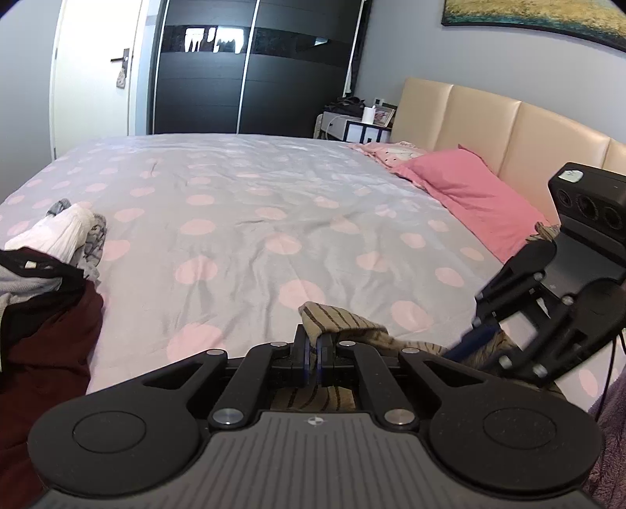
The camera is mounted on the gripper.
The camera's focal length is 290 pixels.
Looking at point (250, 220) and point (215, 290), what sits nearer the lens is point (215, 290).
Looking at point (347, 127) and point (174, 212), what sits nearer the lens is point (174, 212).
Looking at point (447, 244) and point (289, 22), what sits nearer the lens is point (447, 244).
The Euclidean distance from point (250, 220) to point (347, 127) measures 143.5 centimeters.
